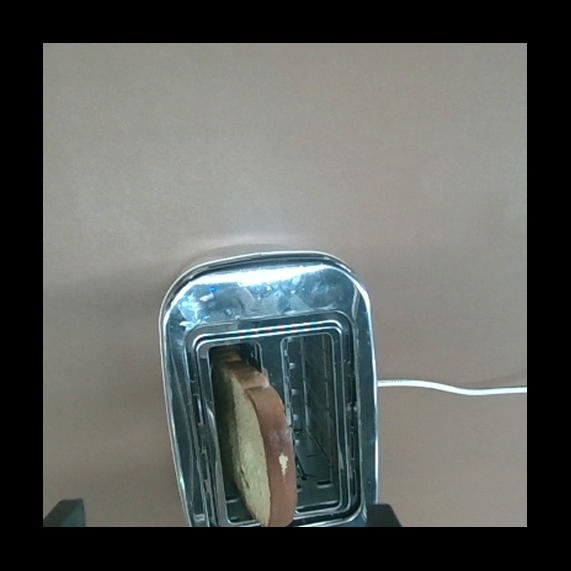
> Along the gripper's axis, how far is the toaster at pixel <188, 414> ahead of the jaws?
177 millimetres
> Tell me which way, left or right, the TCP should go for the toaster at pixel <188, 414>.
left
